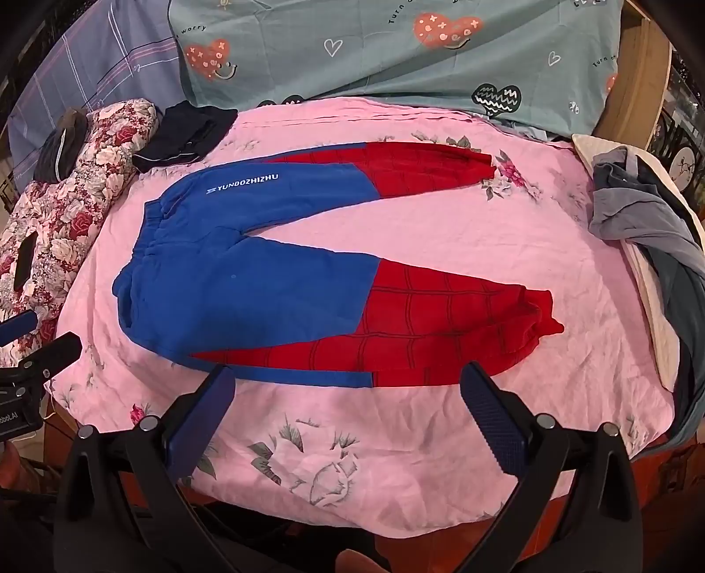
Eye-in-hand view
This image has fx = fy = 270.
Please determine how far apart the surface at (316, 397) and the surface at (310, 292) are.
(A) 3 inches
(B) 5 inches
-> B
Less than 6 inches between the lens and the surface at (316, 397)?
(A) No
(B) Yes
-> A
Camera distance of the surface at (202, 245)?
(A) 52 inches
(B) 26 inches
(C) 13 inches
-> C
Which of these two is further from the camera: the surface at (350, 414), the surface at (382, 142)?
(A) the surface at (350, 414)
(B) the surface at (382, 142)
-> B
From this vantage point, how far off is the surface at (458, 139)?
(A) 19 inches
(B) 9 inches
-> A
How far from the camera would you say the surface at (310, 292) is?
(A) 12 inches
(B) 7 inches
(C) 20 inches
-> A
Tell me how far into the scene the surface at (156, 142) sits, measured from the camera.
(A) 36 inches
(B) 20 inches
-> B
